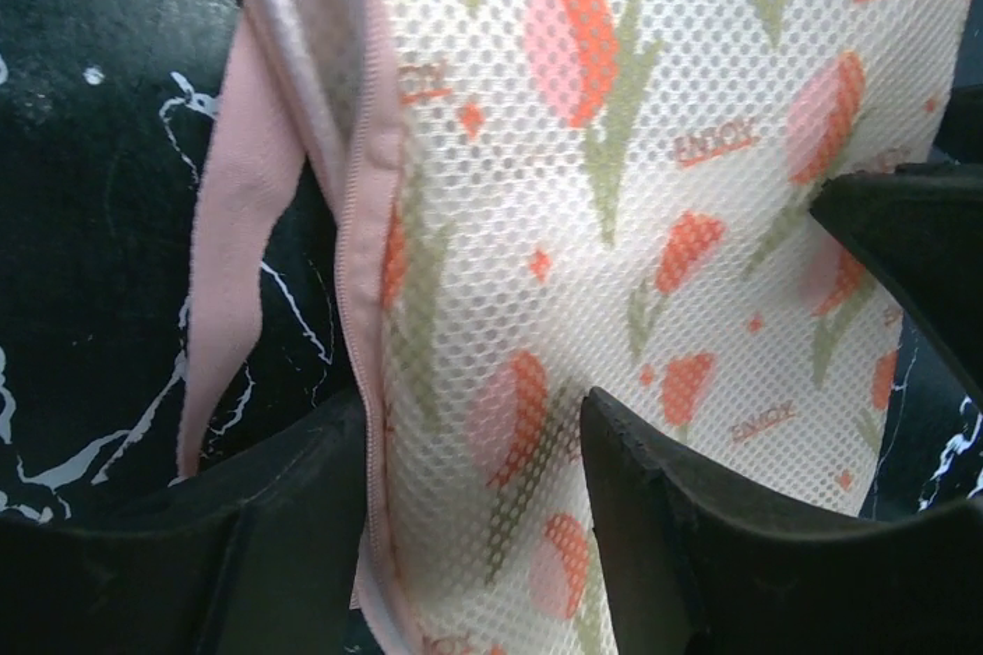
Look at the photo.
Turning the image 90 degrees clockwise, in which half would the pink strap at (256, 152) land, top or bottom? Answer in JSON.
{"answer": "top"}

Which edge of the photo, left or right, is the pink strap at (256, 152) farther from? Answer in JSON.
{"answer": "right"}

